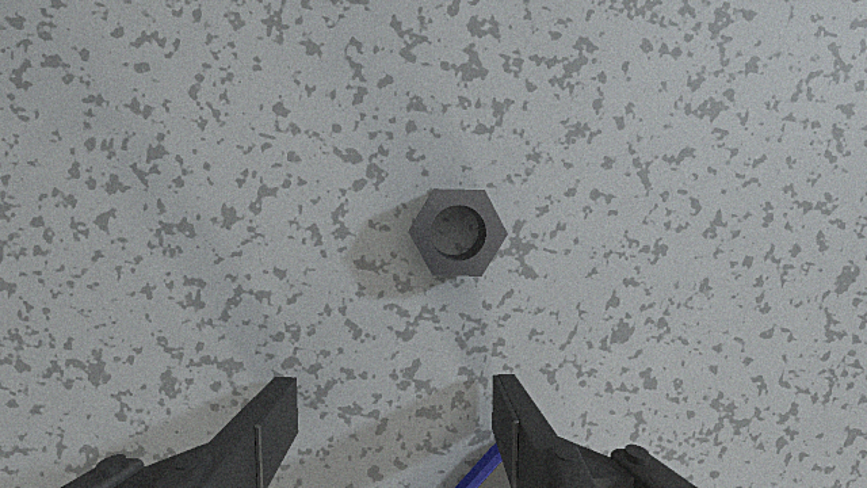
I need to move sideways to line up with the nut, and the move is 2.7 centimeters to the right.
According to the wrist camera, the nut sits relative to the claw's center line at 5.4 centimeters up.
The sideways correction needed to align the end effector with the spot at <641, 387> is 8.7 centimeters to the right.
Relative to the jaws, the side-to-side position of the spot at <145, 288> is 8.1 centimeters to the left.
